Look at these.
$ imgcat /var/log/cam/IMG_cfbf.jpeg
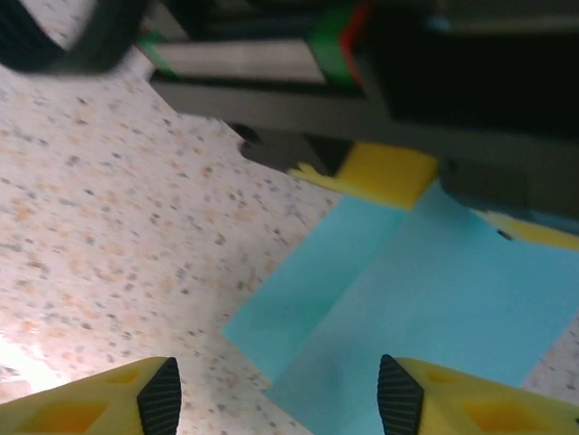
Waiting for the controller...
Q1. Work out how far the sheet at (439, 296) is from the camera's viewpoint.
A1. 15 centimetres

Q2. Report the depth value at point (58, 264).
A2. 13 centimetres

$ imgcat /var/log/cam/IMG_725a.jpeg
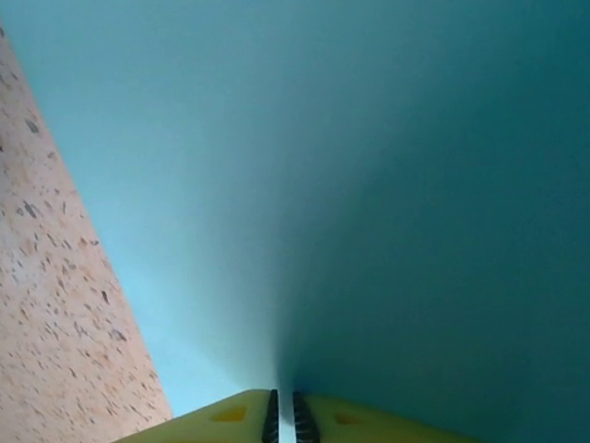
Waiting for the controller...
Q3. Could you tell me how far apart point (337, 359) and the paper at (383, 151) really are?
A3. 4 centimetres

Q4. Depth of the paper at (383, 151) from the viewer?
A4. 6 centimetres

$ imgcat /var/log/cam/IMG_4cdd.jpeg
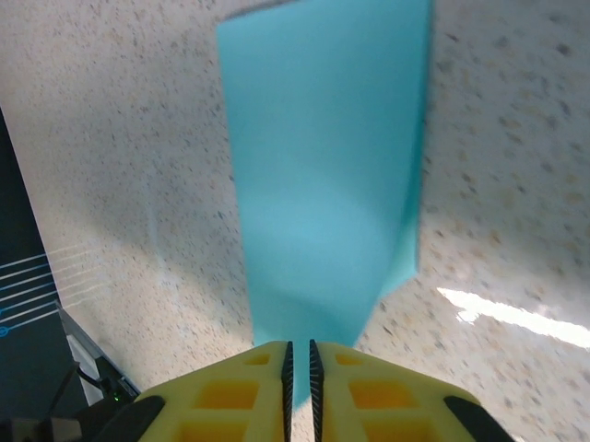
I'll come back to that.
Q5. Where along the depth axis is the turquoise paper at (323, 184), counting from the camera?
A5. 15 centimetres

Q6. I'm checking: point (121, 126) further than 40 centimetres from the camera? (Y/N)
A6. N

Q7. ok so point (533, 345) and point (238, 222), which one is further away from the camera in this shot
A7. point (238, 222)

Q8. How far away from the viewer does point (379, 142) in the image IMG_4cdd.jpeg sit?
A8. 12 centimetres

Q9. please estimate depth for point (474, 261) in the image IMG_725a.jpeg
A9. 6 centimetres

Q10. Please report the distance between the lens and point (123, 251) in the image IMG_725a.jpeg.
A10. 10 centimetres

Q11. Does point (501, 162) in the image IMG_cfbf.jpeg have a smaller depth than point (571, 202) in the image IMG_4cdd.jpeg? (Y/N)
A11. Y

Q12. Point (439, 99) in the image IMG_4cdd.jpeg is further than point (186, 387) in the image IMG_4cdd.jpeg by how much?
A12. 4 centimetres

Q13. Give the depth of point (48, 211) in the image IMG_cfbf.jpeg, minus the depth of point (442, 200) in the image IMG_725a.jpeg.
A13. 8 centimetres

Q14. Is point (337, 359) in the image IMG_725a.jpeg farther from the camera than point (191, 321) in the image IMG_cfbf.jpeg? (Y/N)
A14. N

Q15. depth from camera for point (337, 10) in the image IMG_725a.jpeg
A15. 6 centimetres

